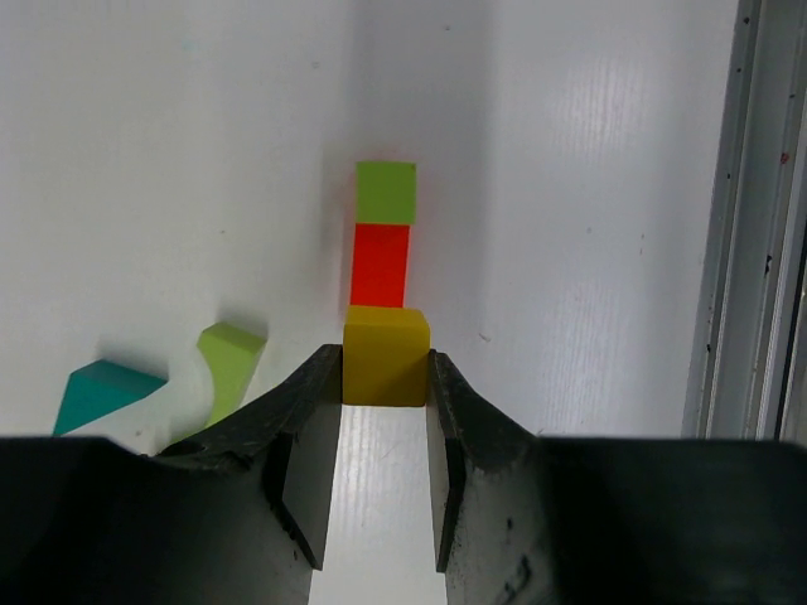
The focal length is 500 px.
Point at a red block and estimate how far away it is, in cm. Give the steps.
Location: (382, 245)
Edge pixels: (354, 263), (406, 266)
Apparent span = sqrt((406 - 354)**2 + (266 - 263)**2) = 52 px
Actual span ~ 2.4 cm
Depth = focal length * actual span / apparent span = 500 * 2.4 / 52 = 23.1 cm
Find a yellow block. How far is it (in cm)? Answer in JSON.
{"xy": [385, 364], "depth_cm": 14.1}
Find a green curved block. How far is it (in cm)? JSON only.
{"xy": [231, 349], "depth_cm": 21.6}
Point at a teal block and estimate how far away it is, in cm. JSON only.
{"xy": [102, 387], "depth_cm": 21.6}
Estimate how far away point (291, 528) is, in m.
0.083
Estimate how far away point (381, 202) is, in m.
0.198
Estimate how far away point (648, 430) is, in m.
0.258
